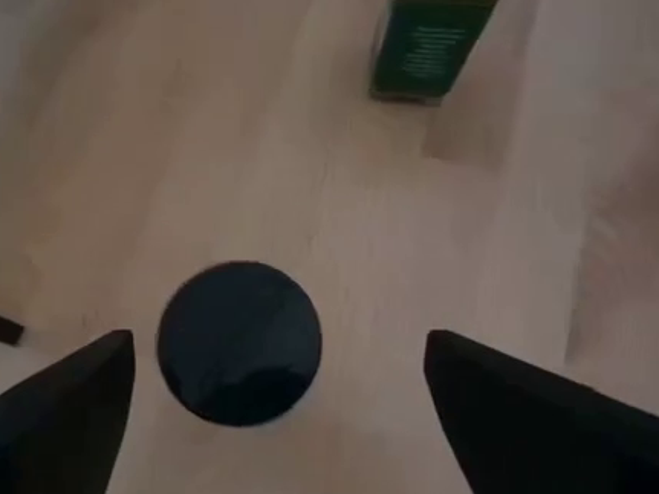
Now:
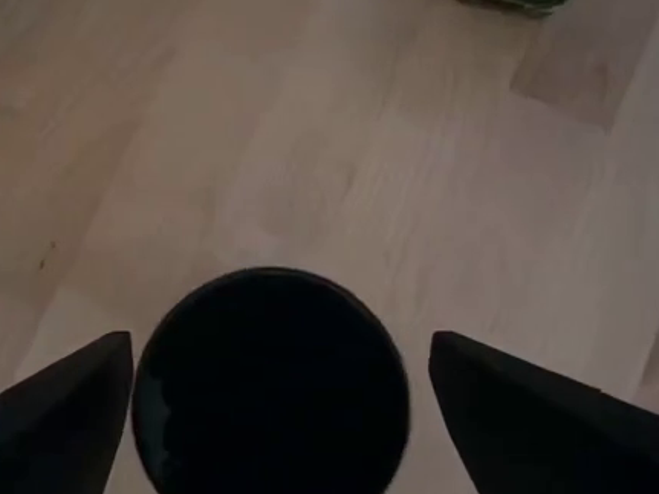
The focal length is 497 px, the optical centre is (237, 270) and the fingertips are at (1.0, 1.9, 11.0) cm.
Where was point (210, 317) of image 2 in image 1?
[201, 301]
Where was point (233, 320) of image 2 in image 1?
[215, 302]
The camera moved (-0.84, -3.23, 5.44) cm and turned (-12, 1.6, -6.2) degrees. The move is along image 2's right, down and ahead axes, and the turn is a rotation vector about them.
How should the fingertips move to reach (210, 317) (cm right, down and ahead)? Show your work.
In image 1: (201, 301)
Lens distortion: small
With the camera's turn undone = (201, 301) rotated by (12, -1.6, 6.2) degrees = (189, 192)
Shift in y = 192 - 317 = -125 px
Pixels from centre = 192 - 270 = -78 px
Depth = (focal length * move down - pixels from centre * move ahead) / shift = (497 * (-3.23) - (-78) * 5.44) / (-125) = (-1605.31 - (-424.32)) / (-125) = -1180.99 / (-125) = 9.4 cm
Right of the camera = (x - centre x) * depth / focal length = (210 - 237) * 9.4 / 497 = -0.5 cm
Down from the camera = (y - centre y) * depth / focal length = (317 - 270) * 9.4 / 497 = 0.9 cm
Offset = (right, down, depth) - fingertips = (-0.5, 0.9, 9.4) - (1.0, 1.9, 11.0) = (-1.5, -1.0, -1.6) cm
Between the fingers? maybe
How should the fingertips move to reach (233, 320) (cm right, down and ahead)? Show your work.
In image 1: (215, 302)
Lens distortion: small
With the camera's turn undone = (215, 302) rotated by (12, -1.6, 6.2) degrees = (203, 194)
Shift in y = 194 - 320 = -126 px
Pixels from centre = 194 - 270 = -76 px
Depth = (focal length * move down - pixels from centre * move ahead) / shift = (497 * (-3.23) - (-76) * 5.44) / (-126) = (-1605.31 - (-413.44)) / (-126) = -1191.87 / (-126) = 9.5 cm
Right of the camera = (x - centre x) * depth / focal length = (233 - 237) * 9.5 / 497 = -0.1 cm
Down from the camera = (y - centre y) * depth / focal length = (320 - 270) * 9.5 / 497 = 1.0 cm
Offset = (right, down, depth) - fingertips = (-0.1, 1.0, 9.5) - (1.0, 1.9, 11.0) = (-1.1, -0.9, -1.5) cm
Between the fingers? maybe
